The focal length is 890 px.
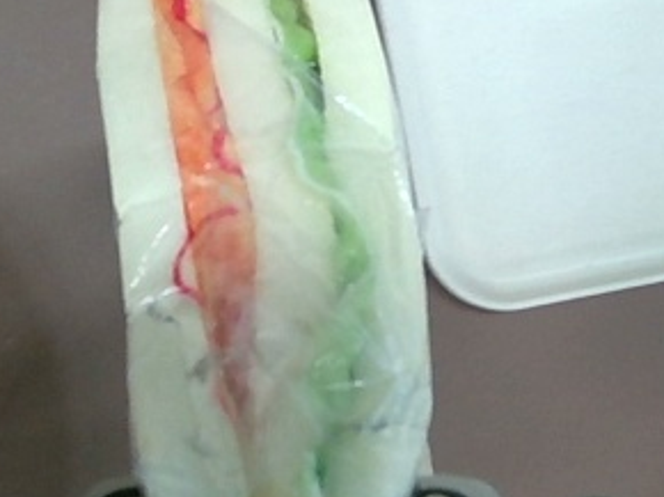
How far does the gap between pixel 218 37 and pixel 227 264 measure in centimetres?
4.4

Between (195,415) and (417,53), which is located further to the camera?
(417,53)

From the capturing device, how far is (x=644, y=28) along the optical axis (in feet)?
1.12

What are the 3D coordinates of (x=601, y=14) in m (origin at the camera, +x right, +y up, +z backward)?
(0.107, 0.093, -0.342)

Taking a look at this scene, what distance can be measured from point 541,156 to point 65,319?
0.676 ft

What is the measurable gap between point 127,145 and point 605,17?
0.25 m

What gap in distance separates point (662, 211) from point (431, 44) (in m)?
0.12

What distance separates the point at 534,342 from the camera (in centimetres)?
36.9

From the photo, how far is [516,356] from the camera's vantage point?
0.37 m

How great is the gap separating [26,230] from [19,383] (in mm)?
64

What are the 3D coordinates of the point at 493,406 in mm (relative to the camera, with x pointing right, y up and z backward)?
(67, -65, -375)

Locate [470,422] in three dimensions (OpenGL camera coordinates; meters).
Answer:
(0.058, -0.072, -0.377)

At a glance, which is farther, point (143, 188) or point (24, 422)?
point (24, 422)

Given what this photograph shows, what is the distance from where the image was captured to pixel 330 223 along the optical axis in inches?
5.64

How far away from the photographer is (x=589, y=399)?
373 millimetres

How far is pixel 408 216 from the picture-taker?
5.76 inches

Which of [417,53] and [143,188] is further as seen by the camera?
[417,53]

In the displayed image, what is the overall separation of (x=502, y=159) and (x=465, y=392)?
0.10 metres

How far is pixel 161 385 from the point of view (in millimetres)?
135

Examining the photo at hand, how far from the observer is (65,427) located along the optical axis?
15.11 inches

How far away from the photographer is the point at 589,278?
14.15 inches

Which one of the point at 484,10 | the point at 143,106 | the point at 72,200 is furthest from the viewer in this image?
the point at 72,200

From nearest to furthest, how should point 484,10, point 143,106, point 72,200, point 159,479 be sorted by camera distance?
1. point 159,479
2. point 143,106
3. point 484,10
4. point 72,200
